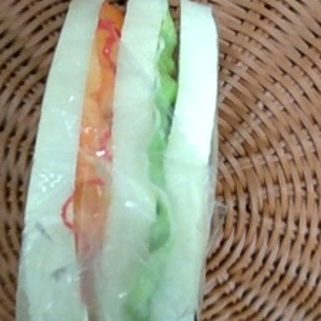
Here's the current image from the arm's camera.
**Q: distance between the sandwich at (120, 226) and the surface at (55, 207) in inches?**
They're about 0.6 inches apart.

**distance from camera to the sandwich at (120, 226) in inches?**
It's roughly 5.1 inches from the lens.

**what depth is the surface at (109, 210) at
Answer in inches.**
About 5.1 inches.

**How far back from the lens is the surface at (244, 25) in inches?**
Approximately 8.4 inches.

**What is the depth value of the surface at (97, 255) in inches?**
Depth: 5.0 inches.

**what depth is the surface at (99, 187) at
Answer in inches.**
I'd estimate 5.2 inches.

